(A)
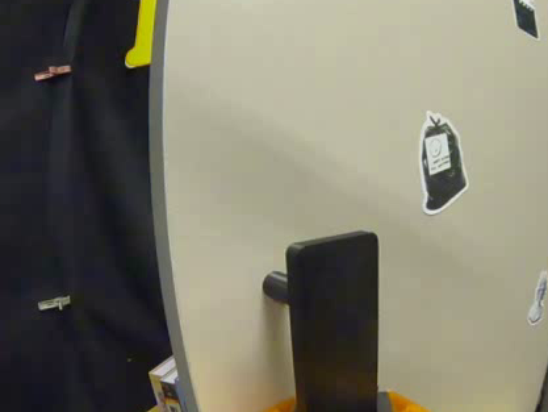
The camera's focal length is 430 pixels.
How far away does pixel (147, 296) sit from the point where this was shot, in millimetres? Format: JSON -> {"result_mm": 1066}
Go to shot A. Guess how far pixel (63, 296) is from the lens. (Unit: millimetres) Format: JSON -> {"result_mm": 1082}
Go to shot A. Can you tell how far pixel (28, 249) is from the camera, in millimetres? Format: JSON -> {"result_mm": 1004}
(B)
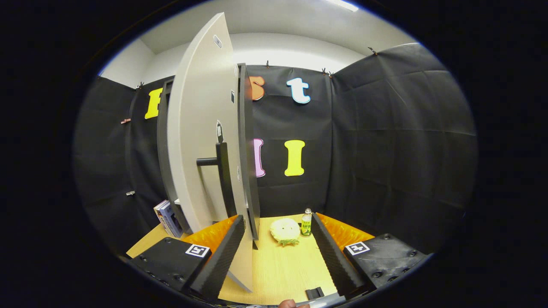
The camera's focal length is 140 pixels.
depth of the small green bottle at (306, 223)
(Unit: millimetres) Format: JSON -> {"result_mm": 653}
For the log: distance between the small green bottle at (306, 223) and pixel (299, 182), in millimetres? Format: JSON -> {"result_mm": 488}
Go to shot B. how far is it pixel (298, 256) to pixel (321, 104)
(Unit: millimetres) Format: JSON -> {"result_mm": 1230}
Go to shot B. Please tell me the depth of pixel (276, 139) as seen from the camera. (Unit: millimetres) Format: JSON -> {"result_mm": 1022}
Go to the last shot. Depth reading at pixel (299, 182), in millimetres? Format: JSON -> {"result_mm": 1106}
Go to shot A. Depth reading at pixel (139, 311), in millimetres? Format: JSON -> {"result_mm": 1077}
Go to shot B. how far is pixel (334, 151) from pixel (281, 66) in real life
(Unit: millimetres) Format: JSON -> {"result_mm": 945}
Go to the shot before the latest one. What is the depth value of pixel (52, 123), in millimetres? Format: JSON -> {"result_mm": 1066}
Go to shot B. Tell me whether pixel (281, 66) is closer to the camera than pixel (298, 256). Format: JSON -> {"result": false}
